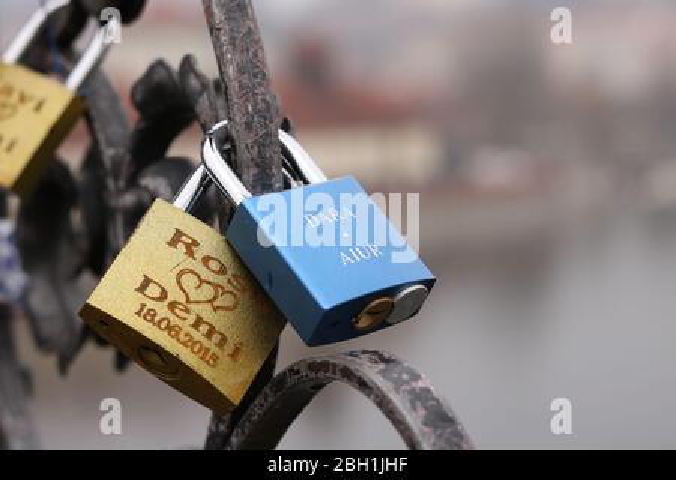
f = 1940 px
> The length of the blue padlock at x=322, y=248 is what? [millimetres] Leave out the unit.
57
